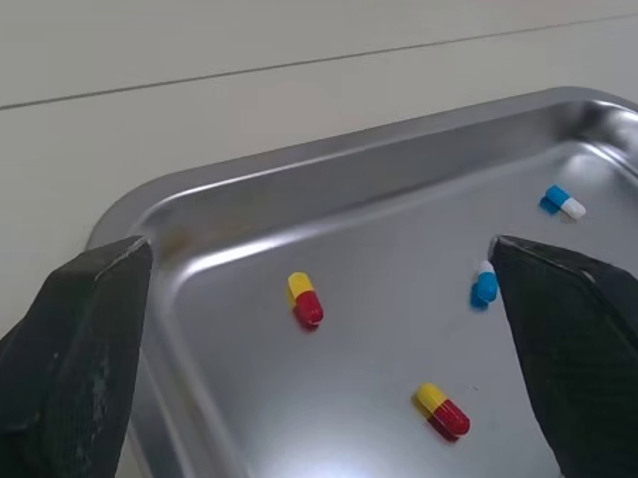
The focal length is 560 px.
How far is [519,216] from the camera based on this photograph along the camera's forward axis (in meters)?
0.261

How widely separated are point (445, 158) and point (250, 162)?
0.099 m

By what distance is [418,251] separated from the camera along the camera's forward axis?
23.0 centimetres

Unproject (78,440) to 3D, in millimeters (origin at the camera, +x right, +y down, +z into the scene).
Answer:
(-28, 23, 65)

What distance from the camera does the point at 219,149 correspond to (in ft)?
0.782

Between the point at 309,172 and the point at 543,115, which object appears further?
the point at 543,115

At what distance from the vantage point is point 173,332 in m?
0.176

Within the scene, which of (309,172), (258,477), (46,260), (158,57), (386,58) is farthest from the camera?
(386,58)

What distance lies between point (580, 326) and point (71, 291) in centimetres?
6.8

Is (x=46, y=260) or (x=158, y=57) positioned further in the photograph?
(x=158, y=57)

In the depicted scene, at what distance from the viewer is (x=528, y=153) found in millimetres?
294

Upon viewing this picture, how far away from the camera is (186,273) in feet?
0.633

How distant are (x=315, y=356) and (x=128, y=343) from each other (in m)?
0.108

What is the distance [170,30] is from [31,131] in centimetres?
11.0

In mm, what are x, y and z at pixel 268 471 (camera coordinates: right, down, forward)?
(-14, 65, 160)

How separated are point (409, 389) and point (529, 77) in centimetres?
24.1

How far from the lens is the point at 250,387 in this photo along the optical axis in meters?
0.174

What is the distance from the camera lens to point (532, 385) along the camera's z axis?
0.304ft

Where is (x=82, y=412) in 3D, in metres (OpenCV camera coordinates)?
(-0.028, 0.020, 0.066)

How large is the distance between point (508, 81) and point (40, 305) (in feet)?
1.064

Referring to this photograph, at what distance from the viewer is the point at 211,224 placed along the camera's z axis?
0.194 meters

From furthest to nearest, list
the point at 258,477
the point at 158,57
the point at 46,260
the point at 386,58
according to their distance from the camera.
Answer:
the point at 386,58 > the point at 158,57 > the point at 46,260 > the point at 258,477
